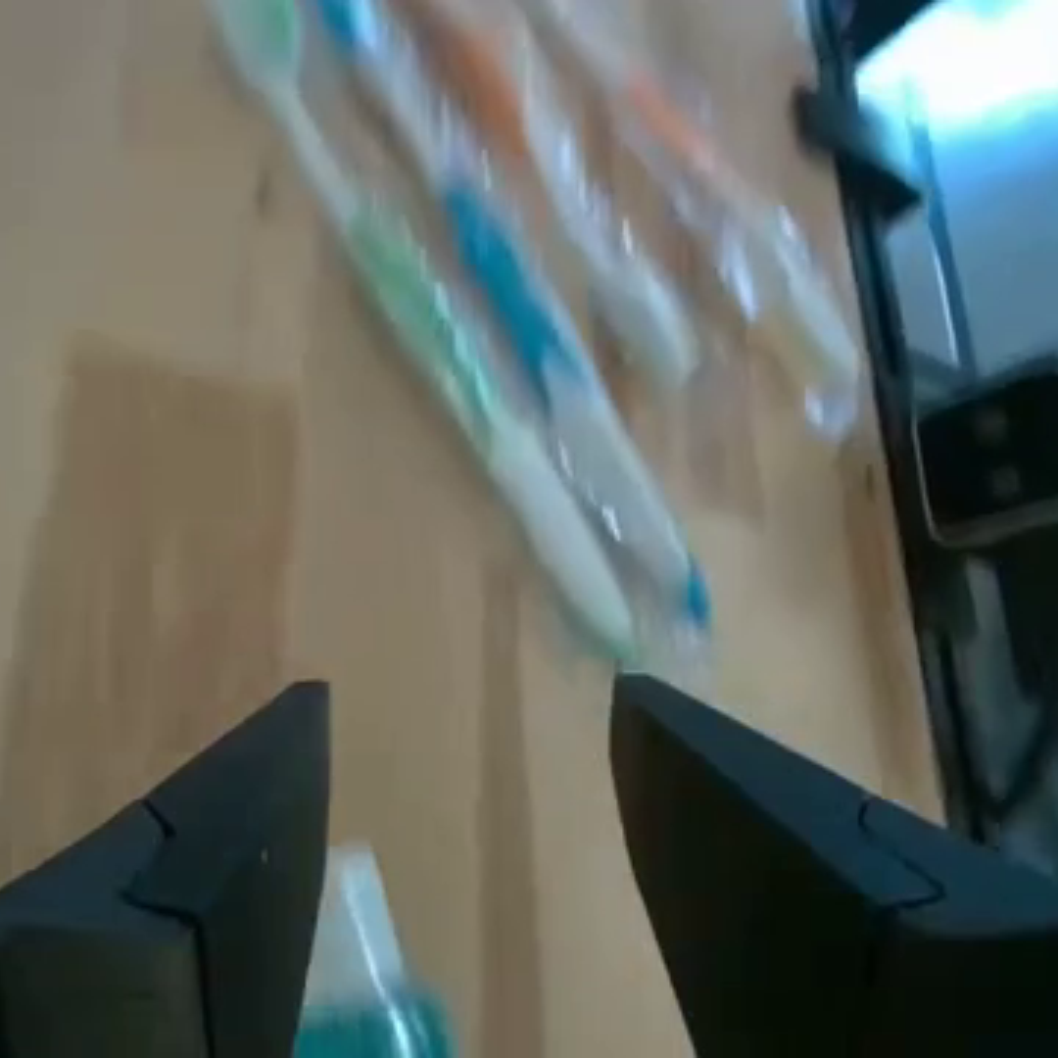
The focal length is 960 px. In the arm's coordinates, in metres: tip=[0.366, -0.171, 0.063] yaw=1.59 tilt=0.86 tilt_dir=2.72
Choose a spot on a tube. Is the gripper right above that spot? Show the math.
Tube: pixel (365, 971)
Going straight down, the gripper lands at: (271, 790)
Offset right in the picture ≈ 0.010 m
Offset up in the picture ≈ -0.029 m
Picture right, in the arm's axes = (cos(yaw), sin(yaw)) = (cos(1.59), sin(1.59)) = (-0.019, 1.000)
Picture up, in the arm's axes = (-sin(yaw), cos(yaw)) = (-1.000, -0.019)
Move = offset right · picture right + offset up · picture up = 0.010 · (-0.019, 1.000) + (-0.029) · (-1.000, -0.019) = (0.029, 0.011) m
Goal = tip + move = (0.366, -0.171) + (0.029, 0.011) = (0.395, -0.160) m
Length of the move = √(0.029² + 0.011²) = 0.031 m
Lined up (within 0.02 m)? 0.031 ≥ 0.02, so no
